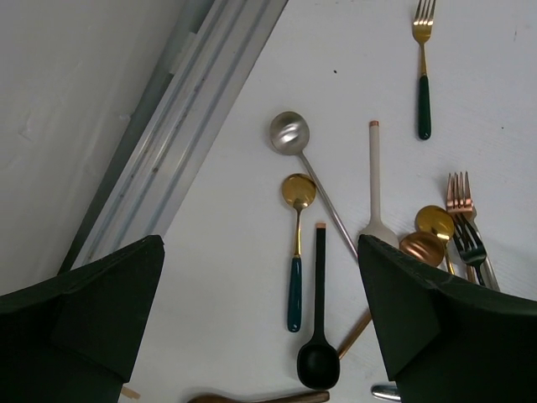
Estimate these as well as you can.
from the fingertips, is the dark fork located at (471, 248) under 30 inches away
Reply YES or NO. YES
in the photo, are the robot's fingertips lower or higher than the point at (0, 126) lower
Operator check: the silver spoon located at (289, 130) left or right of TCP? right
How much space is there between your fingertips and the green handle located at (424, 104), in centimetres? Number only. 35.2
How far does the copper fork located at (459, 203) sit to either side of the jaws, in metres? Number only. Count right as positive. 0.230
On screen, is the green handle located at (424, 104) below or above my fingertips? above
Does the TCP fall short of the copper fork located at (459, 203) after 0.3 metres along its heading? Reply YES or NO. NO
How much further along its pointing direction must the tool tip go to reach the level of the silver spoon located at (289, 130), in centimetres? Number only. 23.1
